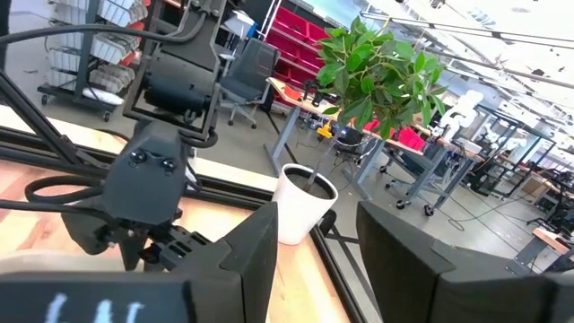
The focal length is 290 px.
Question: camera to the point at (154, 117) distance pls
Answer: The point at (154, 117) appears at a camera distance of 0.27 metres.

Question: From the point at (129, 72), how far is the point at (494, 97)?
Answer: The vector from the point at (129, 72) to the point at (494, 97) has a length of 5.72 metres.

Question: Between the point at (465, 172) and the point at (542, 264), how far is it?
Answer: Going straight from the point at (542, 264) to the point at (465, 172) covers 1.43 metres.

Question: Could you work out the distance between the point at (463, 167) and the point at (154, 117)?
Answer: The point at (463, 167) and the point at (154, 117) are 3.94 metres apart.

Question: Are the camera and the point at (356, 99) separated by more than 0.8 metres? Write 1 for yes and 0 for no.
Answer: 0

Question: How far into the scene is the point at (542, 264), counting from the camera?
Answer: The point at (542, 264) sits 2.27 metres from the camera.

